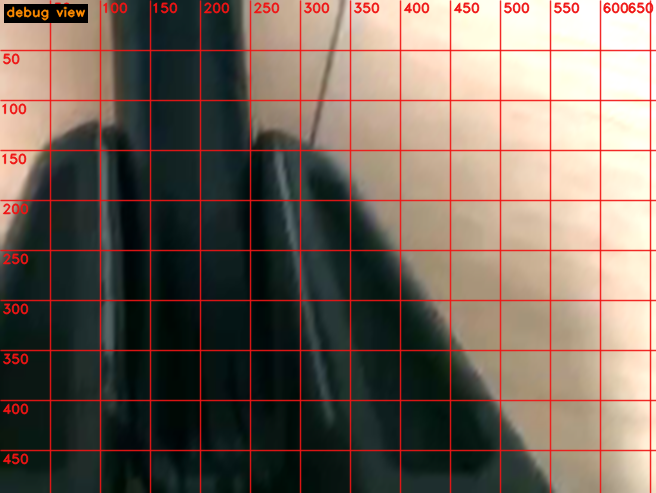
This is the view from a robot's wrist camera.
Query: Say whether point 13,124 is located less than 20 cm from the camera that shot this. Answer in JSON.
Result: {"value": true}
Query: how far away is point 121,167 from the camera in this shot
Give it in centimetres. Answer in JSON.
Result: {"value_cm": 13.3}
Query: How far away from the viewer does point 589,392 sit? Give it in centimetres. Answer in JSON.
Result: {"value_cm": 14.8}
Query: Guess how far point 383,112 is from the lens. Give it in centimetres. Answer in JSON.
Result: {"value_cm": 15.8}
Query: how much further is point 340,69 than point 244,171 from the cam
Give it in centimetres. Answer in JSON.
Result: {"value_cm": 2.4}
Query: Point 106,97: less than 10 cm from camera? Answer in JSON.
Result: {"value": false}
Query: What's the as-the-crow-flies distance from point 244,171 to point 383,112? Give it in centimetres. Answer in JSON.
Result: {"value_cm": 3.1}
